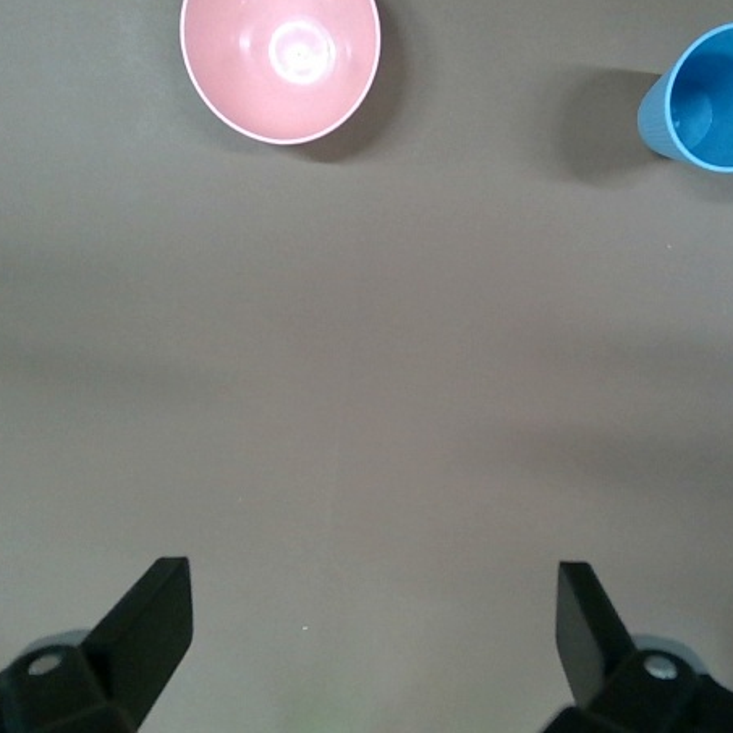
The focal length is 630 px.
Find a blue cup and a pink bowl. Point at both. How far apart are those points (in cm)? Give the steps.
Blue cup: at (725, 110), depth ≈ 43.9 cm
Pink bowl: at (279, 29), depth ≈ 45.3 cm
Offset in the image plane ≈ 32.5 cm
Depth offset = 45.3 - 43.9 = 1.4 cm
Distance = √(offset in the image plane² + depth offset²) = √(32.5² + 1.4²) = 32.5 cm
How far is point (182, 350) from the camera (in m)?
0.529
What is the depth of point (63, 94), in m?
0.483
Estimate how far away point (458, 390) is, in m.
0.527
